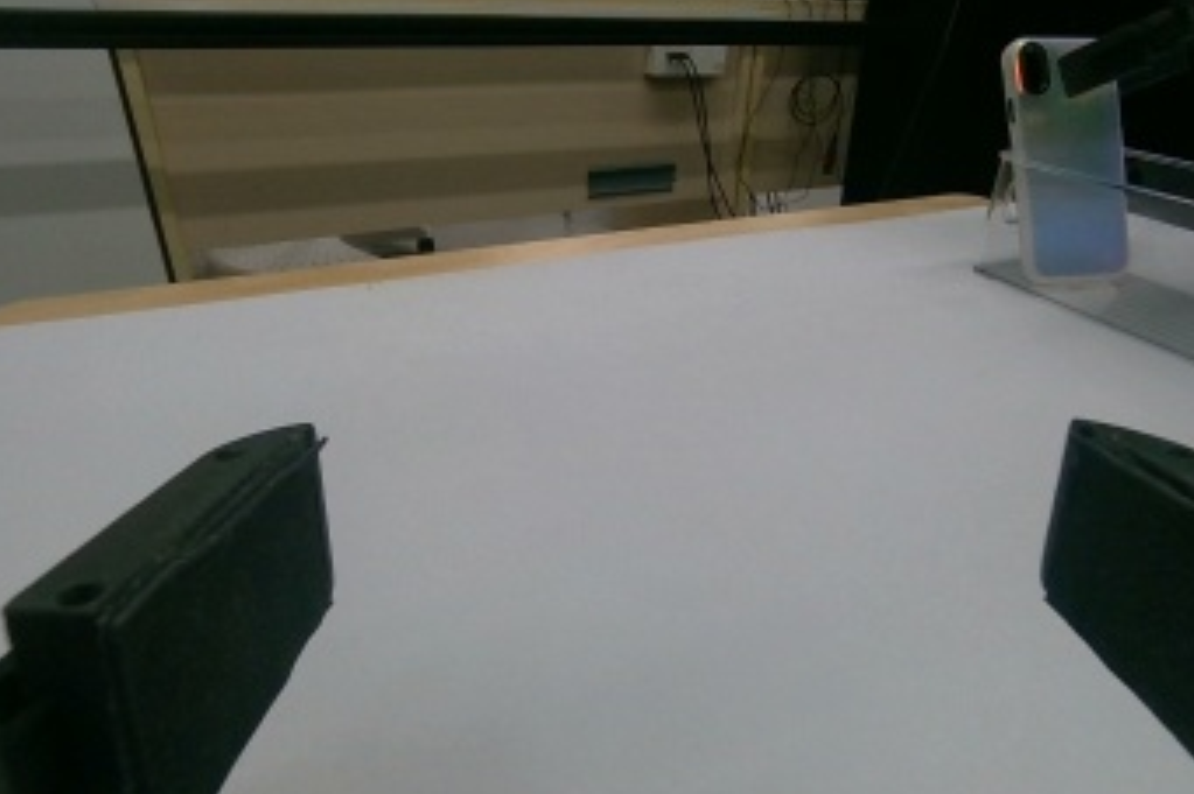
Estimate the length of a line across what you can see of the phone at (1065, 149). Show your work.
Actual span ≈ 14.0 cm
Endpoints: (1057, 40), (1076, 277)
Span in the image = √((1076 - 1057)² + (277 - 40)²) = 238 px
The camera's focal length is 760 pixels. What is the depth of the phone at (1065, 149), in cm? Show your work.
Depth = focal length · actual span / span in the image = 760 · 14.0 / 238 = 44.7 cm
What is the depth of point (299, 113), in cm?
127.9
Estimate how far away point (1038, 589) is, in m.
0.226
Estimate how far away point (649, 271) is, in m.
0.458
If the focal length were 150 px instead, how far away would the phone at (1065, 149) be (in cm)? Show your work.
Depth = focal length · actual span / span in the image = 150 · 14.0 / 238 = 8.8 cm
